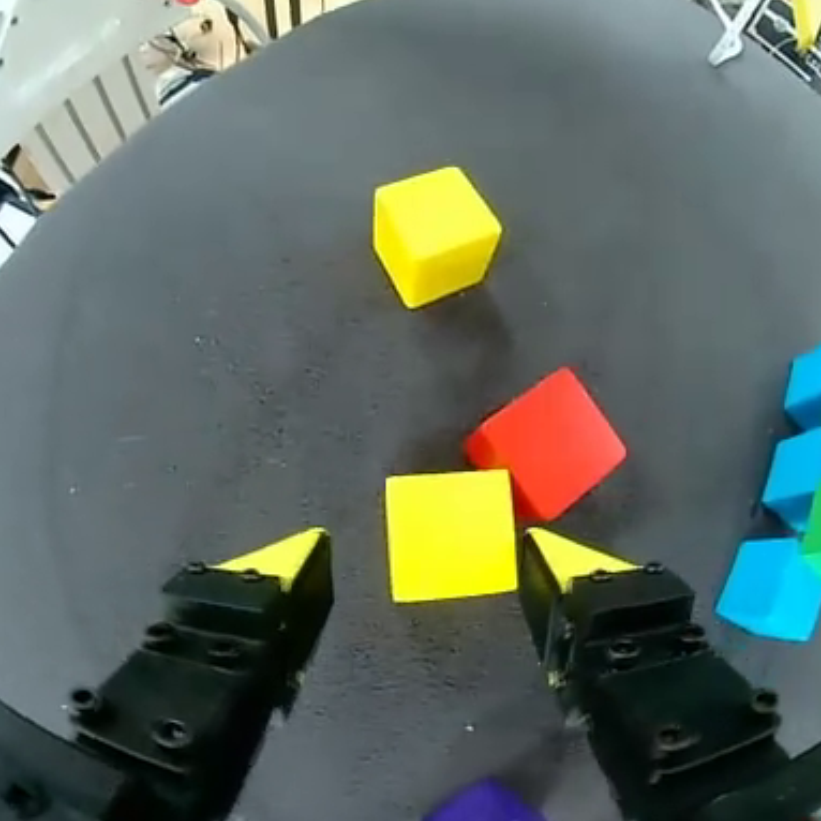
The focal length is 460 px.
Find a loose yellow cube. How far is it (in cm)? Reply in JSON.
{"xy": [453, 536], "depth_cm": 9.7}
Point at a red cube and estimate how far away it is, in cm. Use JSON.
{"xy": [547, 442], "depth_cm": 10.8}
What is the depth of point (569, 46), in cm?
22.9
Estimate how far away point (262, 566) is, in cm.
8.8
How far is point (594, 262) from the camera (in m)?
0.164
